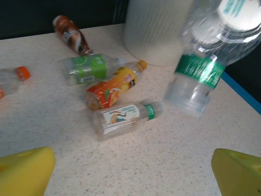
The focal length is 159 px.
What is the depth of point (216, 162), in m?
0.089
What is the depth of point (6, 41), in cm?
42.6
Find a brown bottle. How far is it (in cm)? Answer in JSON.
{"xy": [71, 34], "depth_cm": 43.3}
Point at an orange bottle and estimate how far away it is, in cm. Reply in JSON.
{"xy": [112, 87], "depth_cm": 35.4}
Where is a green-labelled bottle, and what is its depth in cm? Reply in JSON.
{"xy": [92, 68], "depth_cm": 38.2}
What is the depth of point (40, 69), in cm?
40.4
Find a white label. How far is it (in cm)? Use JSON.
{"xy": [124, 118], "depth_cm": 31.9}
